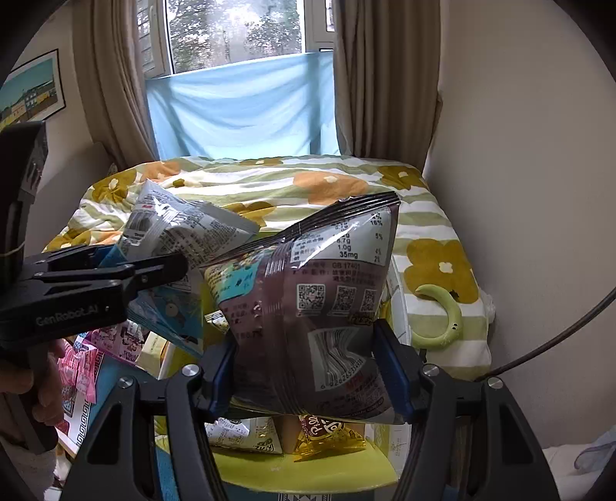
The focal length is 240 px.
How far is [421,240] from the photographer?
0.67 m

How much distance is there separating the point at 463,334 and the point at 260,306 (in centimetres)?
56.6

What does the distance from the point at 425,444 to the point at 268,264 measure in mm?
85

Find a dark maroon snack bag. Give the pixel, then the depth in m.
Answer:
(308, 292), 0.087 m

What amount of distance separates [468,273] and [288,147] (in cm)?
117.6

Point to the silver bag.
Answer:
(180,227)

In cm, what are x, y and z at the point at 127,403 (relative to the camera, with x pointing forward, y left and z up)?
(4.8, 5.7, -4.4)

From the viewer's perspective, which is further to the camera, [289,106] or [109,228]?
[289,106]

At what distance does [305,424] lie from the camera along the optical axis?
7.94 inches

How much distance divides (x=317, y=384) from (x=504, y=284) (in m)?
0.75

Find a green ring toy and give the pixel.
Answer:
(442, 312)

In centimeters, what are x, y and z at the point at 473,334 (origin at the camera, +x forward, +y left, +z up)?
(46.1, -40.6, -17.7)

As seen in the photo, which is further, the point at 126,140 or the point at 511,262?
the point at 126,140

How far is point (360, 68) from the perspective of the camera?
786 mm

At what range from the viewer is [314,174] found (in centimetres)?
88.3

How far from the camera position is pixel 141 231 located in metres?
0.13

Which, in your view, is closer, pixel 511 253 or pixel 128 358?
pixel 128 358

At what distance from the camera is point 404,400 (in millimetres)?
64

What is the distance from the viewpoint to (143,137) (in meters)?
1.04

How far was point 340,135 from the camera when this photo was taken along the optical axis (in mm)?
1107

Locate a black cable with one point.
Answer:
[558,339]
